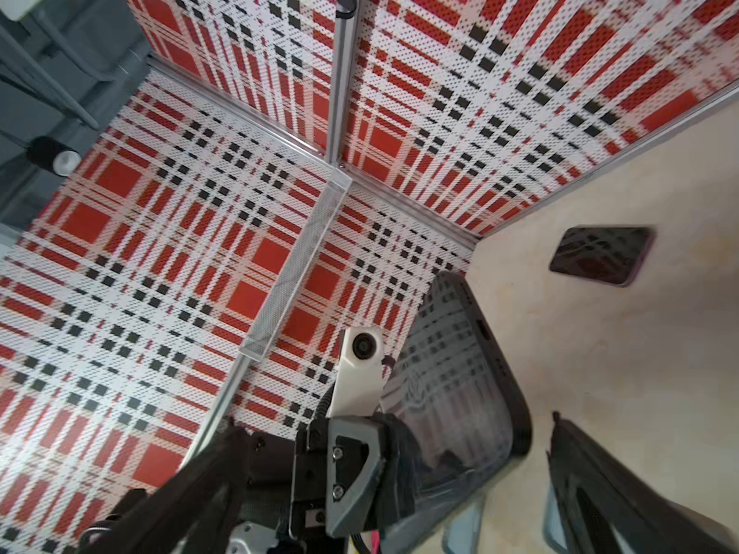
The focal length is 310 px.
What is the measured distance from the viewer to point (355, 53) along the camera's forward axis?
0.517m

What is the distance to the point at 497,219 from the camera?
2.573ft

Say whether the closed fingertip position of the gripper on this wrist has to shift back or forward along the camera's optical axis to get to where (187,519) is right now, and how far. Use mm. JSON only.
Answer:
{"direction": "back", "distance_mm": 21}

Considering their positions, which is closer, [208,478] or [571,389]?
[208,478]

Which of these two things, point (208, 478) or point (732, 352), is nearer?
point (208, 478)

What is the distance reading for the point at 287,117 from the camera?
0.788 meters

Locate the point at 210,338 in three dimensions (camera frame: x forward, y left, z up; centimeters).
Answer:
(76.0, 36.2, -13.2)

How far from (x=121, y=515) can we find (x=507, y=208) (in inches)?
31.63

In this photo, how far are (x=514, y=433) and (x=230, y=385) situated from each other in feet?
2.494

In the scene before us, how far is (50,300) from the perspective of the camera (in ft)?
2.383

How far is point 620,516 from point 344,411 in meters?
0.216

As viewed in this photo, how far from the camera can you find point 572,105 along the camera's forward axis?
17.68 inches

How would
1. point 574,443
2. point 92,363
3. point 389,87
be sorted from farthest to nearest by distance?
point 92,363
point 389,87
point 574,443

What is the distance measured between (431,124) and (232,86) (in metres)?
0.507

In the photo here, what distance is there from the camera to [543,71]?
42.5 centimetres

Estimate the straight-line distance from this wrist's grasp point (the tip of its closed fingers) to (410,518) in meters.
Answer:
0.073

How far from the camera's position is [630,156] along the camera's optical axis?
404mm

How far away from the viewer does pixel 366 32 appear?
492 mm

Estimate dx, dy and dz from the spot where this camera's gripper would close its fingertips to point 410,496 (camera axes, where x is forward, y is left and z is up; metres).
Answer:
(0.047, -0.011, -0.045)

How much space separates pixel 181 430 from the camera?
722 millimetres

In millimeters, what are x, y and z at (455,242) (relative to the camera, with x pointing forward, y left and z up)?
(900, -260, 96)

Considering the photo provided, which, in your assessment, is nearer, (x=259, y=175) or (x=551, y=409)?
(x=551, y=409)

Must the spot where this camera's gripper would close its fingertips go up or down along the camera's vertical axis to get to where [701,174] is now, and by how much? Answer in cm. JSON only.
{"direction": "up", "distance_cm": 15.1}

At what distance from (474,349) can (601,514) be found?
4.8cm

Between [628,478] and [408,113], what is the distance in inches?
25.21

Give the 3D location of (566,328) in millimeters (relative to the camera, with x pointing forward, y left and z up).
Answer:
(394, -266, -65)

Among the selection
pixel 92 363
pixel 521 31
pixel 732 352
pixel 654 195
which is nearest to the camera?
pixel 732 352
